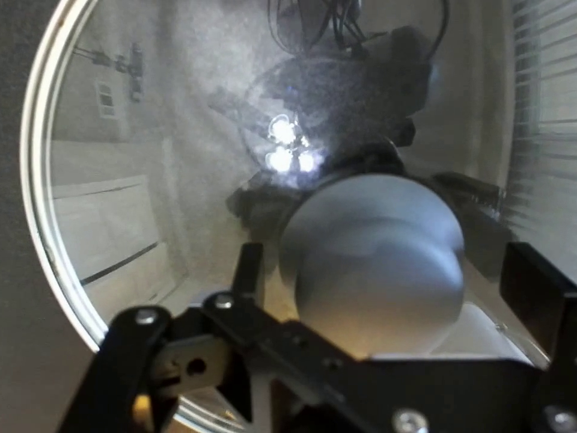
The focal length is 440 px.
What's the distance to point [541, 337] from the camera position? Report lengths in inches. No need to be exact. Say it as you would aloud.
Five inches
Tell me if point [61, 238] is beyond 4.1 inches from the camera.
Yes
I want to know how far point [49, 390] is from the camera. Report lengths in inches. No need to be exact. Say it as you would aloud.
Nine inches
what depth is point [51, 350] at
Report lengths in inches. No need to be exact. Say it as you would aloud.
Nine inches
